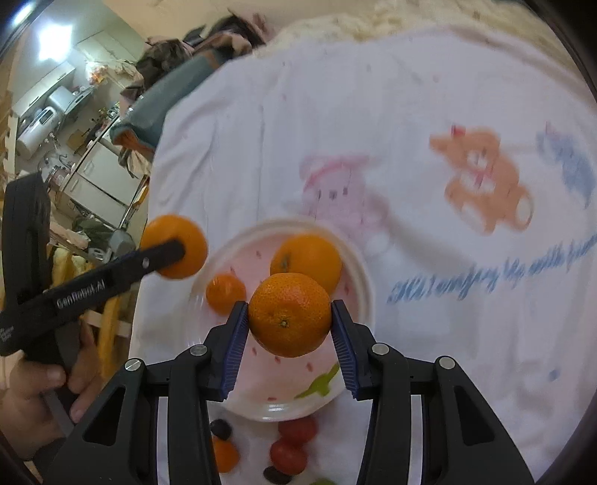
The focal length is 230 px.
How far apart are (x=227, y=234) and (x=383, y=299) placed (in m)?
0.197

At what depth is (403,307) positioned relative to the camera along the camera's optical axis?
164 millimetres

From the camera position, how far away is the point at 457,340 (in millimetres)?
125

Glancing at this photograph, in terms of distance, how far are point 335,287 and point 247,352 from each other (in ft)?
0.372

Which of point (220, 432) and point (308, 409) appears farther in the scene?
point (220, 432)

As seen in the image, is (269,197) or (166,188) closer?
(269,197)

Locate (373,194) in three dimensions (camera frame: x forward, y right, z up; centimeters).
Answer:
(21.6, 8.4, 5.4)

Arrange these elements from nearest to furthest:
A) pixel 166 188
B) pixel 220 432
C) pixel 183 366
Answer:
pixel 183 366, pixel 220 432, pixel 166 188

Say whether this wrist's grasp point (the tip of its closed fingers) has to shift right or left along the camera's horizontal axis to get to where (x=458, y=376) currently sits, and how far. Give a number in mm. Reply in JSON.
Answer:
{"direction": "right", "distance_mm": 55}

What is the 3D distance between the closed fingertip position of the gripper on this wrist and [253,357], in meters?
0.113

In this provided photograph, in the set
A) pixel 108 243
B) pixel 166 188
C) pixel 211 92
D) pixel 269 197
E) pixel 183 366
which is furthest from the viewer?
pixel 108 243

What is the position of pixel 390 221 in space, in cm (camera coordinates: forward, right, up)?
(19.6, 9.3, 2.5)

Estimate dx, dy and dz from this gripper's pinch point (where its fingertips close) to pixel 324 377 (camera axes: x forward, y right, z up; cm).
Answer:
(3.4, 2.7, -6.7)

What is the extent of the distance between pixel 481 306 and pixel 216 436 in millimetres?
264

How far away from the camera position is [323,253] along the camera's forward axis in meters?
0.177

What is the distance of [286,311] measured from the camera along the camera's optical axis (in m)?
0.102

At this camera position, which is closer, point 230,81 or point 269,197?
point 269,197

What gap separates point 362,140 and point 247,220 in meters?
0.174

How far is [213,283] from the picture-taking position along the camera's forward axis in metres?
0.228

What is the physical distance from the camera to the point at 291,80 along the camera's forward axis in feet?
1.160

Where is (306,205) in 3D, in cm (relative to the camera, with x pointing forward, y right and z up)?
(25.4, 1.8, 4.8)

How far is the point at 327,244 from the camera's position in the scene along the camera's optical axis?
18.3cm

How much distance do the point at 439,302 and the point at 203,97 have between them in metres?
0.580

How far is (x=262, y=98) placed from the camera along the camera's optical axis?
0.413 metres

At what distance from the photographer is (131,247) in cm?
154.6

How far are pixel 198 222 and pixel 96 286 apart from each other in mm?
231

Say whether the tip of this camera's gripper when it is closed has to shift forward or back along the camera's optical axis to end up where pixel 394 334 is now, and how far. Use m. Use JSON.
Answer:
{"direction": "forward", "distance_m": 0.030}
